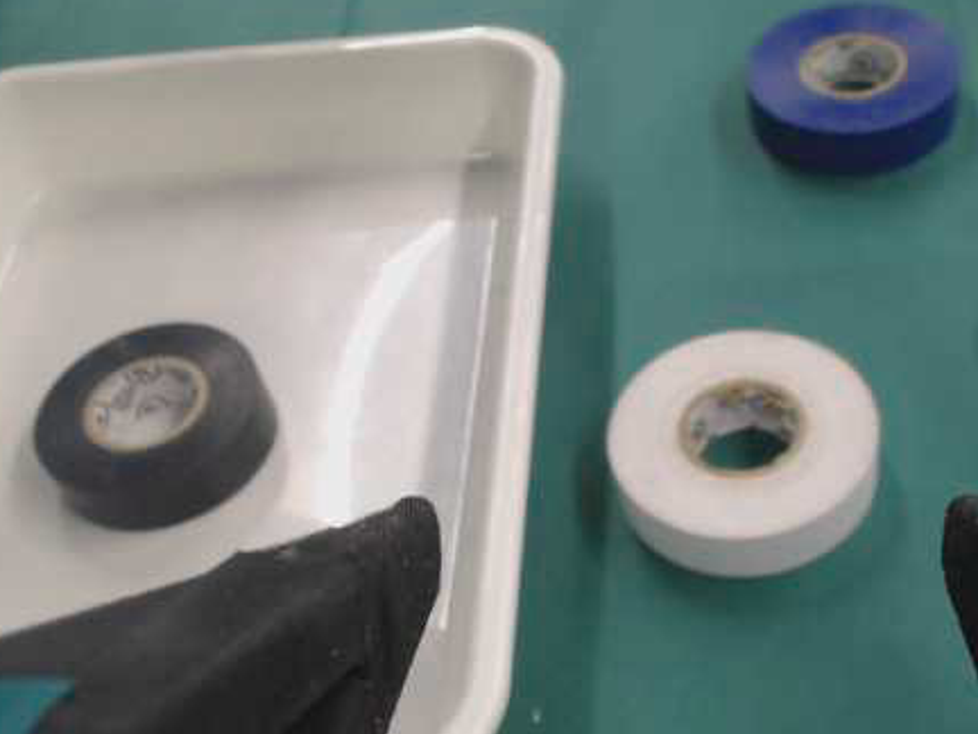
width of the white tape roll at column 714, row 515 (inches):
2.9
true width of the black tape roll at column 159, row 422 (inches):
2.5
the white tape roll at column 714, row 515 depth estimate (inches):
15.2
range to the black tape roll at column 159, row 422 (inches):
16.8
